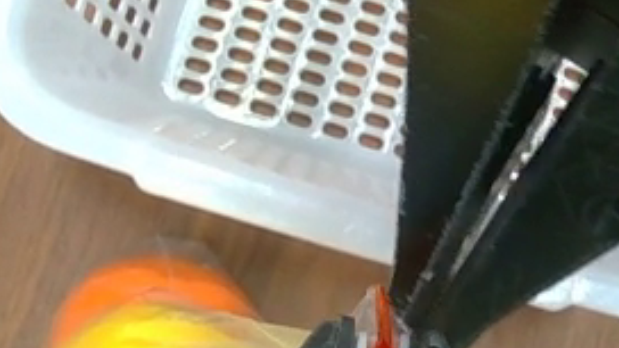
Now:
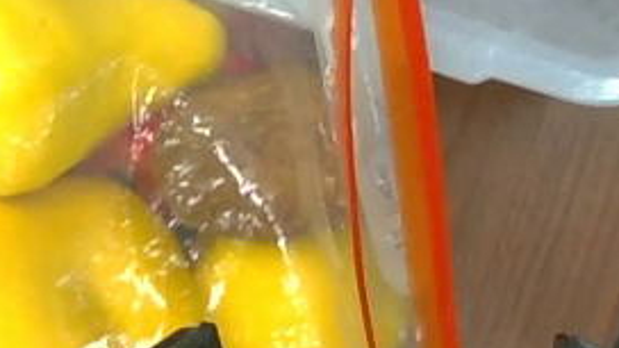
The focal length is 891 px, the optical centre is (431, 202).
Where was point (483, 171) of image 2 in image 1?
out of view
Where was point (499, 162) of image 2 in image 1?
out of view
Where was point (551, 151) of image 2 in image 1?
out of view
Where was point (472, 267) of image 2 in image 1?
out of view
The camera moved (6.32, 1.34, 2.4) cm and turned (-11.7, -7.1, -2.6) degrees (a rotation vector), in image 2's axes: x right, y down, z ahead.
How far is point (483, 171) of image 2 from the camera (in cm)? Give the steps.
Same point in image 1: out of view, so can't triangulate
Estimated depth ≈ 36.4 cm
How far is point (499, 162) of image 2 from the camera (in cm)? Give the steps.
Same point in image 1: out of view, so can't triangulate
Estimated depth ≈ 36.4 cm
